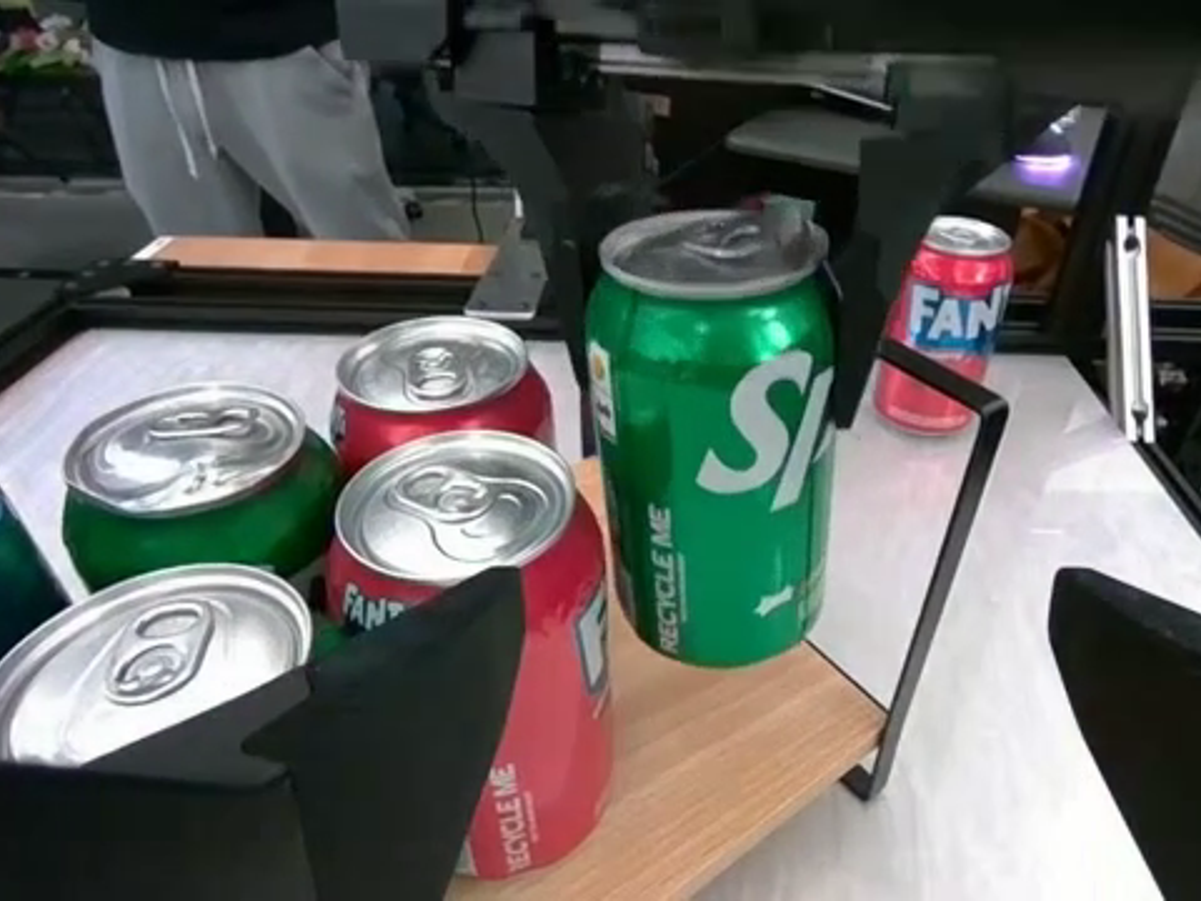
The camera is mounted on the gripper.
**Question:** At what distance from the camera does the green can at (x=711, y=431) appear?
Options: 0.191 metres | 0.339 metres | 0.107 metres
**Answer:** 0.191 metres

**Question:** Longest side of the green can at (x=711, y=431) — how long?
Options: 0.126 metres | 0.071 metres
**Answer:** 0.126 metres

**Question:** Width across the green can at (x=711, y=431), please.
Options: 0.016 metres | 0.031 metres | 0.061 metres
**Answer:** 0.061 metres

